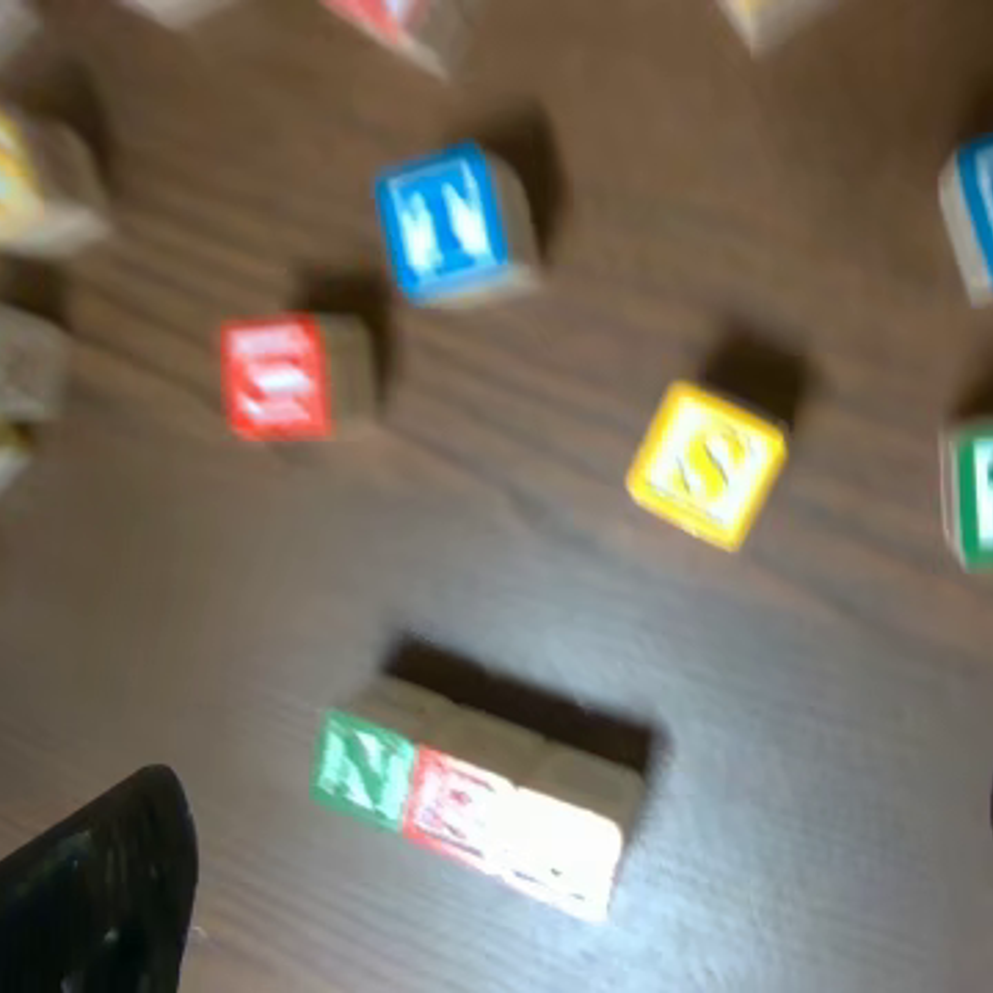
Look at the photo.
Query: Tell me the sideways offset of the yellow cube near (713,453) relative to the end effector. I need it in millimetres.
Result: right: 34
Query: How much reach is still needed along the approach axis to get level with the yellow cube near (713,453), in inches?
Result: 5.0
